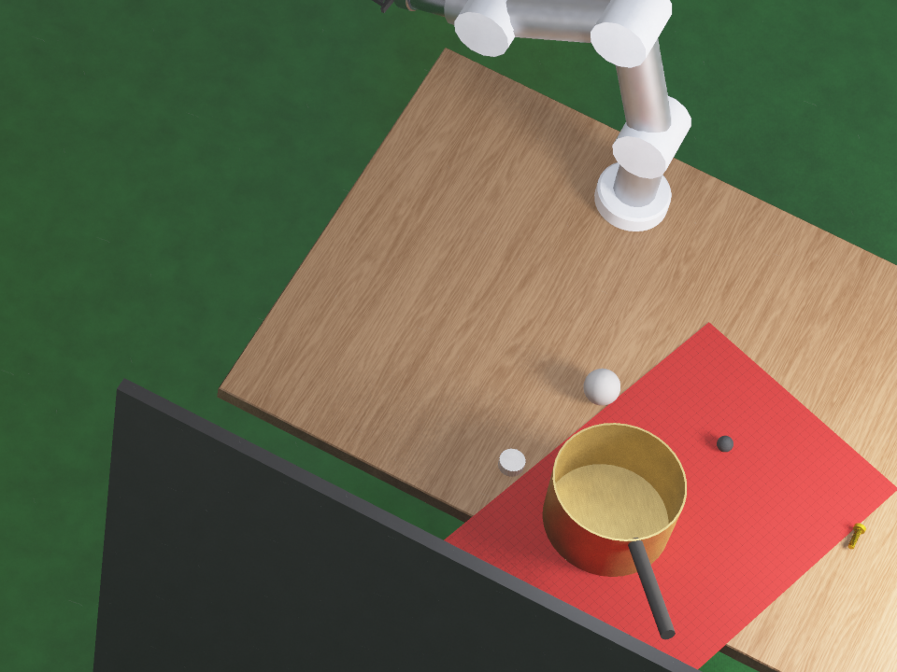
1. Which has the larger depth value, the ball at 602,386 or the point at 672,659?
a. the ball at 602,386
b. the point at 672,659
a
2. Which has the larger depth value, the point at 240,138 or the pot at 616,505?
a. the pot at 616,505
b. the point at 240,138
b
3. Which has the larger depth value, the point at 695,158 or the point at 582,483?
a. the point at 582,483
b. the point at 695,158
b
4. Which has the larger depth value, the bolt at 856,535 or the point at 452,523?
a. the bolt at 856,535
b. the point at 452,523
b
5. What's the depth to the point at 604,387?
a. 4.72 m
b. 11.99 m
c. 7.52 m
a
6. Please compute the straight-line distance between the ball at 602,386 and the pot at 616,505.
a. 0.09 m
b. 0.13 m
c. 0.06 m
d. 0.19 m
d
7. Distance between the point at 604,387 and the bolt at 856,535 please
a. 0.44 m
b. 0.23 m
a
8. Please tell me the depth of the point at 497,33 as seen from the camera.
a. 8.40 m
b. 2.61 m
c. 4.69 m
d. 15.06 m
c
